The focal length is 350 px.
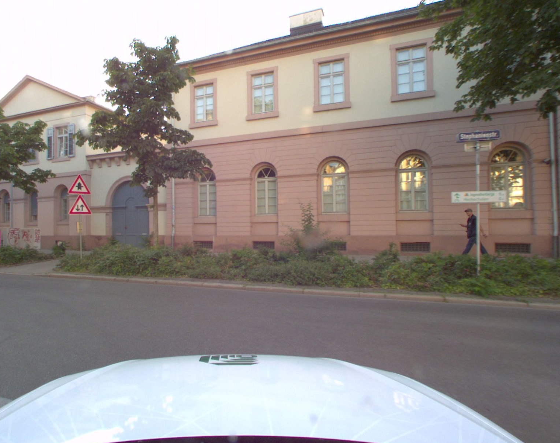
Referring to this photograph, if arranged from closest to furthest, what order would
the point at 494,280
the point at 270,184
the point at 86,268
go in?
the point at 494,280 → the point at 86,268 → the point at 270,184

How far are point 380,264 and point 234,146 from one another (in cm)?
931

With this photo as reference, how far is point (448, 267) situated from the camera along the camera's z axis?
10.4 metres

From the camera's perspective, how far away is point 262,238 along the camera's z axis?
16296 mm

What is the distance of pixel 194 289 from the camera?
9.06 metres

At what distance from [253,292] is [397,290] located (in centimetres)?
336

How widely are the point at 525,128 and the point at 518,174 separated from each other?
1600 millimetres

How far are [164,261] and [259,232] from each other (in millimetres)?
6436

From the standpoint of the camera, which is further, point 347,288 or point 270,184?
point 270,184

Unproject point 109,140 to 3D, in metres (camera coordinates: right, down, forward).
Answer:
(-5.31, -2.48, 10.25)

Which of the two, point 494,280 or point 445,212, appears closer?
point 494,280

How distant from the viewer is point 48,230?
64.7 feet

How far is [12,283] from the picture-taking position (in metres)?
9.31

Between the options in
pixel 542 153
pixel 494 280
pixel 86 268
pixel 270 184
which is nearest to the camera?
pixel 494 280

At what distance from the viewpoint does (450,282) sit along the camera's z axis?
9068 millimetres

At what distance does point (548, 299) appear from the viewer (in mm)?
8045

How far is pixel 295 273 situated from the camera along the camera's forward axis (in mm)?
9485

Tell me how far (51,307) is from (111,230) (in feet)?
46.0

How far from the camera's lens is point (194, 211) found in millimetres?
17461

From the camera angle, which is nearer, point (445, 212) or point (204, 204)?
point (445, 212)

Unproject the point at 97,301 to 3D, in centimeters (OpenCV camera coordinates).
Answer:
(-390, 169, 702)

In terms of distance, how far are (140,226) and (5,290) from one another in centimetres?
1090

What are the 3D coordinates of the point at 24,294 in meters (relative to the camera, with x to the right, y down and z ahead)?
(-6.14, 1.73, 7.62)
